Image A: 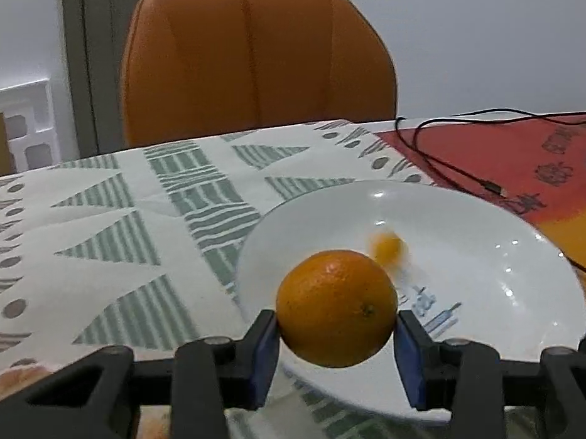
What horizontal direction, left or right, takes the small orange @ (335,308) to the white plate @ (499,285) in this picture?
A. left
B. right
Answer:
B.
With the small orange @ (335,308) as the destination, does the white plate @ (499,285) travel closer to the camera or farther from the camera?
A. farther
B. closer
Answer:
B.
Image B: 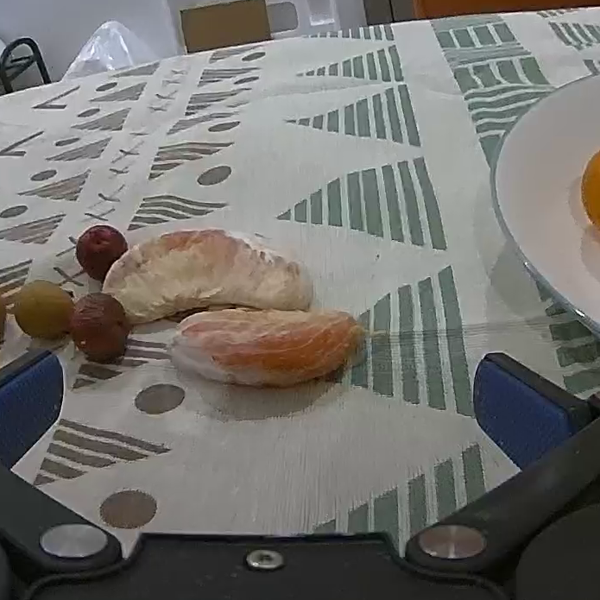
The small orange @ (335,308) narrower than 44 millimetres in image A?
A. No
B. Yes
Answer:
B.
